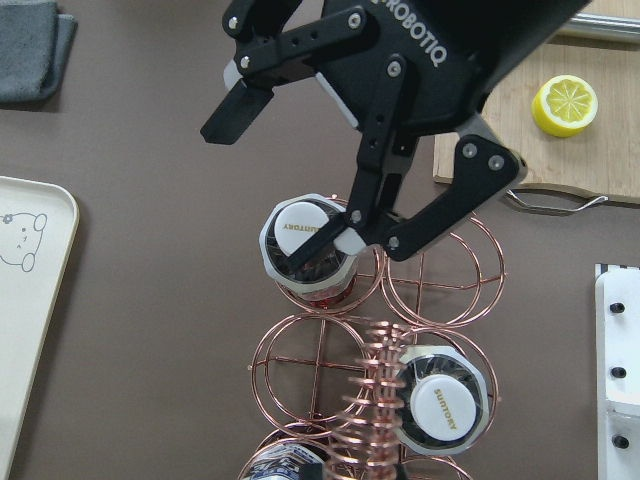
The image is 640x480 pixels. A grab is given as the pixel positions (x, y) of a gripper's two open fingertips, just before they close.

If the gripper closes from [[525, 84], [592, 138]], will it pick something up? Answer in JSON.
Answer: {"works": true}

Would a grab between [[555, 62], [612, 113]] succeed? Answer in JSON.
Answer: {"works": false, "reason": "slips"}

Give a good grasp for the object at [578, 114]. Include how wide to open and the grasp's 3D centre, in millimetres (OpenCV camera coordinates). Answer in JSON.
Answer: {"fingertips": [[532, 83], [589, 136]], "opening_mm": 81, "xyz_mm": [254, -141, 490]}

